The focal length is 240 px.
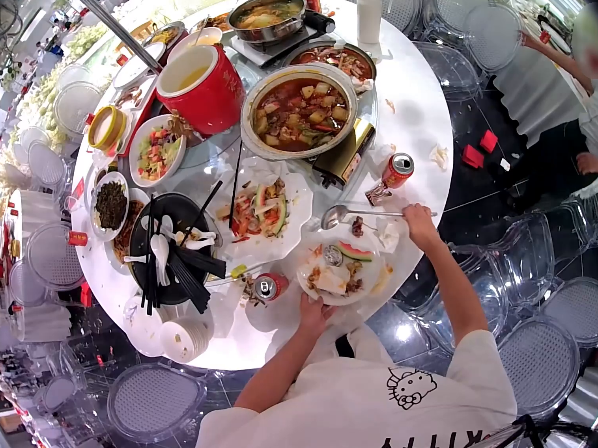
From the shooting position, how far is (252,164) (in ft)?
2.01

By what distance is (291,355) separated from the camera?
16.75 inches

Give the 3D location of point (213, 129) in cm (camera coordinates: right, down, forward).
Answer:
(-25.8, -28.9, 66.6)

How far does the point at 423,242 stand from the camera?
0.48 meters

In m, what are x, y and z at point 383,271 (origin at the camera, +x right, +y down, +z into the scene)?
(0.216, 0.121, 0.587)

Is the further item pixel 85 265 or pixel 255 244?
pixel 85 265

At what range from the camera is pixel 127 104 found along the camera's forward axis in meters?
0.67

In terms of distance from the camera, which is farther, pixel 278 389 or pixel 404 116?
pixel 404 116

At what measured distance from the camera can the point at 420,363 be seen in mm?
1236

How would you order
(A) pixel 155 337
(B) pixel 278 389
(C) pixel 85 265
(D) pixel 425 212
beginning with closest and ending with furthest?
(B) pixel 278 389 < (D) pixel 425 212 < (A) pixel 155 337 < (C) pixel 85 265

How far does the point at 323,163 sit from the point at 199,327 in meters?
0.55

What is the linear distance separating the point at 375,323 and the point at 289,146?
3.857 ft

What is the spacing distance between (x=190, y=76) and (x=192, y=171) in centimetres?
31.4

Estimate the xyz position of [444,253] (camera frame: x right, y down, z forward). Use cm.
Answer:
(30.6, 6.1, 43.9)

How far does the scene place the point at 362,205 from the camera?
2.046 ft

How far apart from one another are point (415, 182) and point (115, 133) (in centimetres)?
96.7

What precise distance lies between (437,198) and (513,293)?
810 millimetres

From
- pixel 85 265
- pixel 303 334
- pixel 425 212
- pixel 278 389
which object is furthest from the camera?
pixel 85 265

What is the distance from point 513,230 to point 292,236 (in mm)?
1075

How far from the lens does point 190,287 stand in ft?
1.55

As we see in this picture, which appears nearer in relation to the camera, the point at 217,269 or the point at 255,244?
the point at 217,269

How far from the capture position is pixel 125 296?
73.9 cm

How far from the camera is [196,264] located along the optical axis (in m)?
0.49
